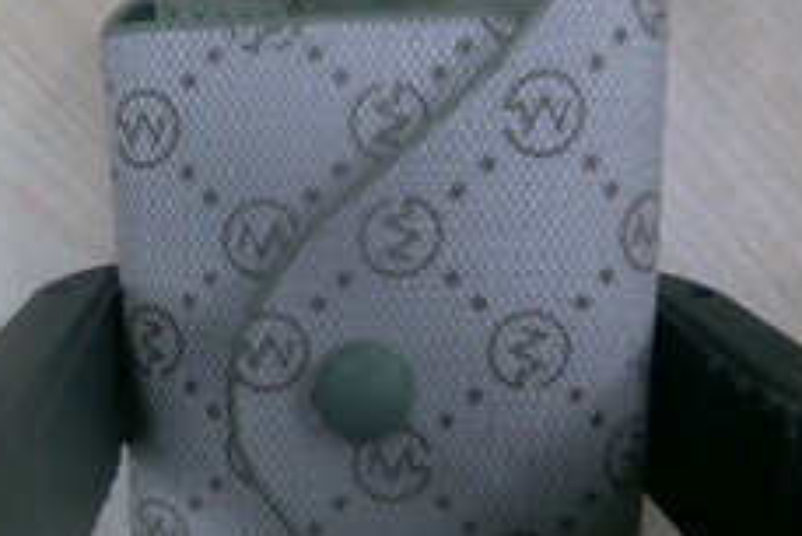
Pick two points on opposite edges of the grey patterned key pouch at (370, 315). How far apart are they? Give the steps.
Real size ~ 5.2 cm
Opposite edges: (127, 315), (653, 315)
Size in pixels = 653 - 127 = 526 px
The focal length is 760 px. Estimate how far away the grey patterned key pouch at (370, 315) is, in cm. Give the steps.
Depth = focal length * real size / size in pixels = 760 * 5.2 / 526 = 7.5 cm
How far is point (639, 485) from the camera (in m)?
0.075
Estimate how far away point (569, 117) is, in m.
0.077
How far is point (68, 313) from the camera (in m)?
0.080
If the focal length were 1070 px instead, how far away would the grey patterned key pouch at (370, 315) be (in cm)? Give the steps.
Depth = focal length * real size / size in pixels = 1070 * 5.2 / 526 = 10.6 cm
